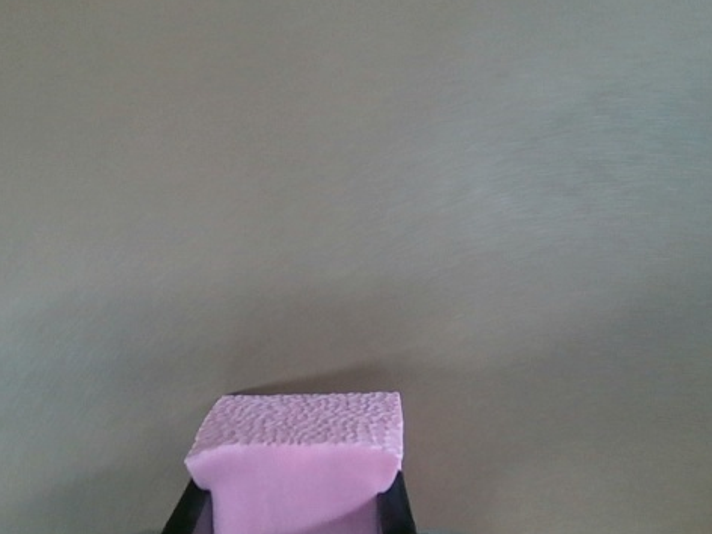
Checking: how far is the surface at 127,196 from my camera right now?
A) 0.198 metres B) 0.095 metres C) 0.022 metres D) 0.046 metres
A) 0.198 metres
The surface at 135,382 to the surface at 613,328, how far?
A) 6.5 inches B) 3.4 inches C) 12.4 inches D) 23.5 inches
A) 6.5 inches
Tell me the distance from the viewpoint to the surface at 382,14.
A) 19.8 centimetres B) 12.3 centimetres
A) 19.8 centimetres
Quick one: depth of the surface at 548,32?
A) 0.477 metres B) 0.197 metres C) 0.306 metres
B) 0.197 metres
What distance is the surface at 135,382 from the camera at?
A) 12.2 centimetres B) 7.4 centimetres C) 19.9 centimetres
C) 19.9 centimetres
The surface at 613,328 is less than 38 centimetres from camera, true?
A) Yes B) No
A) Yes
